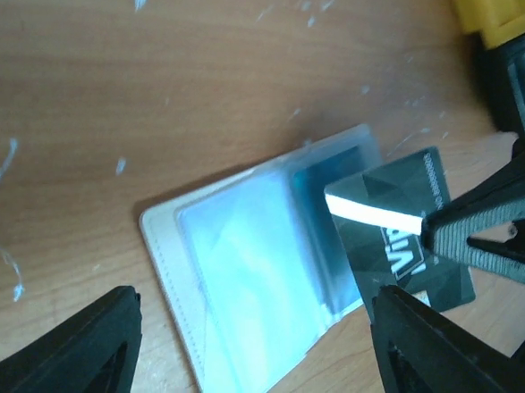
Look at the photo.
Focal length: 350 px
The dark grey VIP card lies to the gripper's right.
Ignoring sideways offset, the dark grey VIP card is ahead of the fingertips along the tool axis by 3 inches.
